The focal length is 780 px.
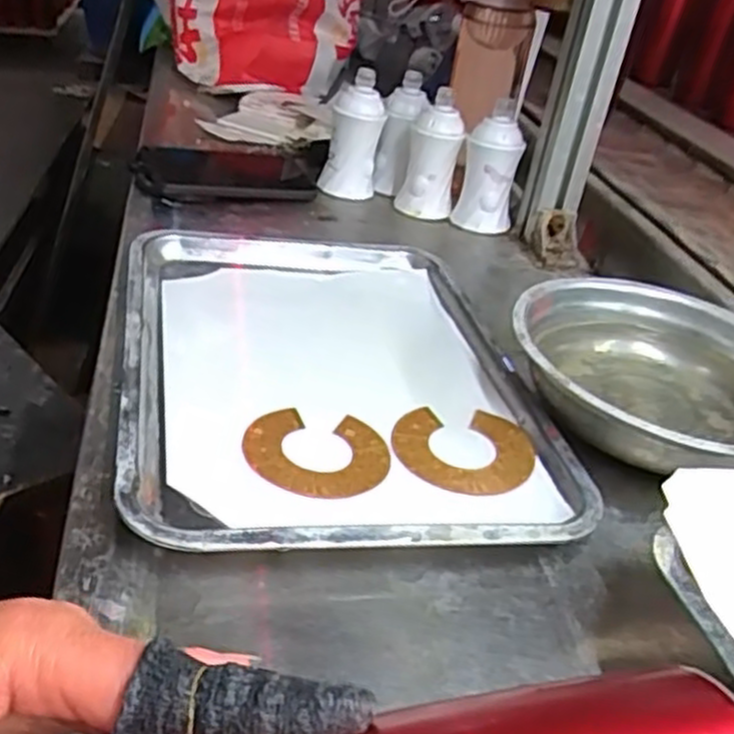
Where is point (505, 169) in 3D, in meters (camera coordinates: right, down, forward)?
(0.132, -0.188, 0.766)

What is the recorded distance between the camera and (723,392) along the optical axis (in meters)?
0.540

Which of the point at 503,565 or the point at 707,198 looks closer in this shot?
the point at 503,565

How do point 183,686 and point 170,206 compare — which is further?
point 170,206

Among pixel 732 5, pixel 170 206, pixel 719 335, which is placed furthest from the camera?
pixel 732 5

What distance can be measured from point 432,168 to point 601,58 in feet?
0.590

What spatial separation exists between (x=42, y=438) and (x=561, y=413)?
16.38 inches

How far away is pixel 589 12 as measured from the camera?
693 millimetres

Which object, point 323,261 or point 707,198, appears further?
point 707,198

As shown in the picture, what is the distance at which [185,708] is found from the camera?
0.174 m

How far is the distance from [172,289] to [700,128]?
3.083 feet

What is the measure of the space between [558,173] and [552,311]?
224 mm

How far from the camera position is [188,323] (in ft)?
1.767

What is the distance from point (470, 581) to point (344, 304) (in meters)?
0.288

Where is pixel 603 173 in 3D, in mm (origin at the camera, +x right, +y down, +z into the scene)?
(265, -216, 903)

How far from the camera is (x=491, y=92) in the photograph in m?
0.907

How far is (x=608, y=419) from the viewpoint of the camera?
456 millimetres

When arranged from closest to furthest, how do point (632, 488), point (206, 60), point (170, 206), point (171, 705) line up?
point (171, 705) < point (632, 488) < point (170, 206) < point (206, 60)

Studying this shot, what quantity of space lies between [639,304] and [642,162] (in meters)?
0.469

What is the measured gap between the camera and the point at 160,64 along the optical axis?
3.885ft

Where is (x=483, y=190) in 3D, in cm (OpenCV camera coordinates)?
(11.2, -17.1, 77.6)

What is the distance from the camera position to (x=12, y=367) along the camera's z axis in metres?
0.714

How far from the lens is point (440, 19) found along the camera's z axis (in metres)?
1.347
